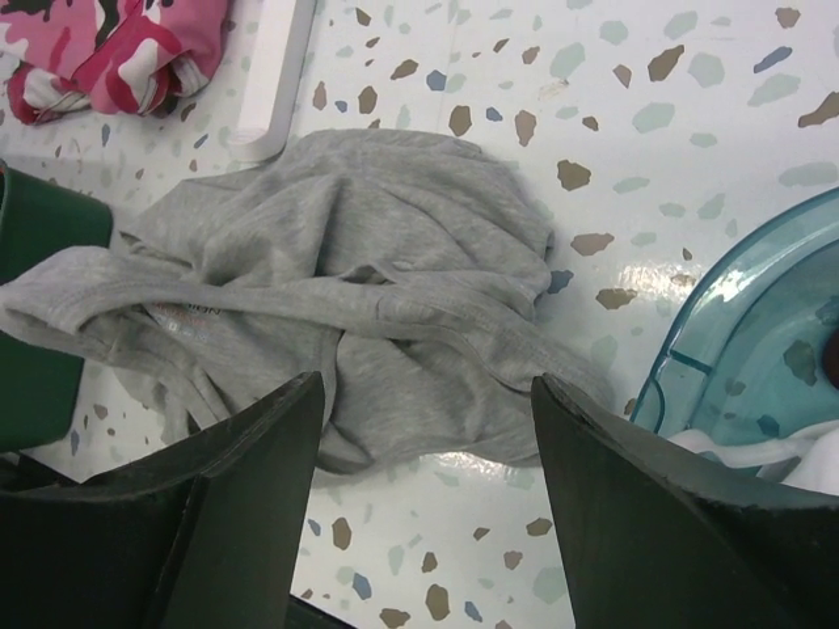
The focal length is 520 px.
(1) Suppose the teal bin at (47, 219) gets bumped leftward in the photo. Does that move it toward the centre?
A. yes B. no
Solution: B
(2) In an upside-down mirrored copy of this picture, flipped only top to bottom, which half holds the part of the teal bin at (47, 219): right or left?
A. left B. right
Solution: A
